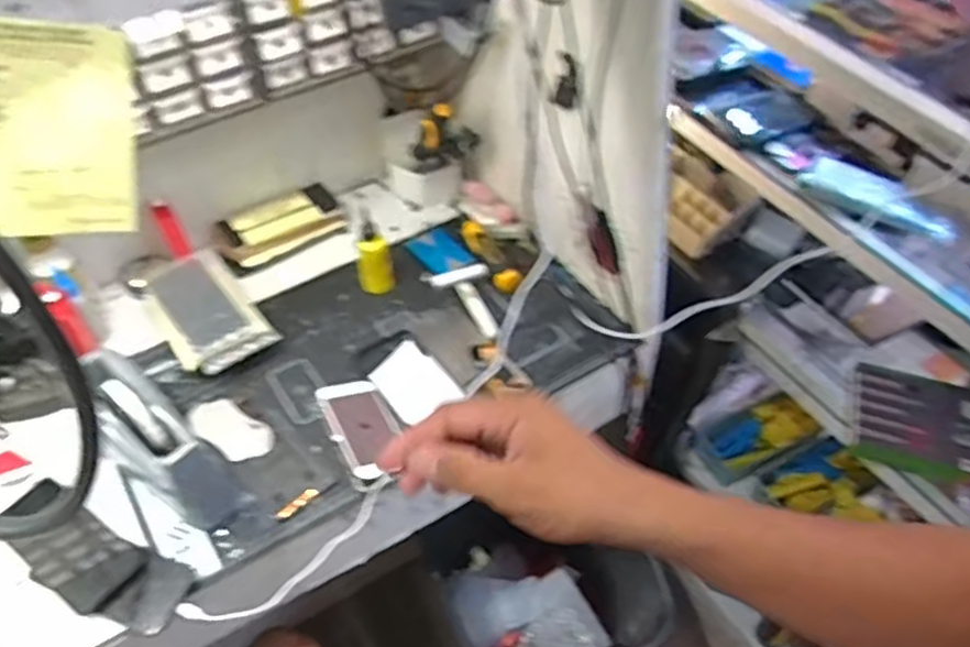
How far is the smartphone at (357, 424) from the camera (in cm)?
83.1
